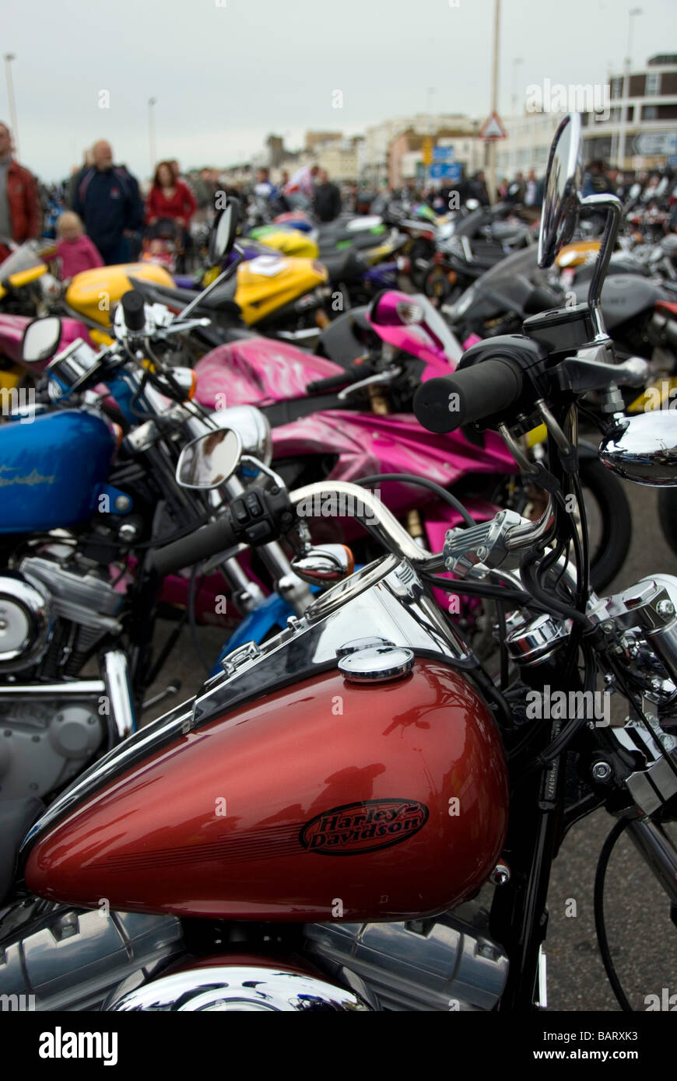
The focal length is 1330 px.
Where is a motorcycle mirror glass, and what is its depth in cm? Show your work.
Location: (560, 190)
Opposite edges: (549, 266), (572, 113)
Size in pixels = sqrt((572 - 549)^2 + (266 - 113)^2) = 155 px
Actual size ≈ 12.0 cm
Distance = focal length * actual size / size in pixels = 1330 * 12.0 / 155 = 103.0 cm
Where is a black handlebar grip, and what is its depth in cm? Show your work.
Location: (468, 396)
Opposite edges: (415, 414), (520, 376)
Size in pixels = sqrt((520 - 415)^2 + (414 - 376)^2) = 112 px
Actual size ≈ 7.8 cm
Distance = focal length * actual size / size in pixels = 1330 * 7.8 / 112 = 92.6 cm
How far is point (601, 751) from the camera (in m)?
1.109
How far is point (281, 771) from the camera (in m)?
1.006
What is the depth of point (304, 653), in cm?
106.9
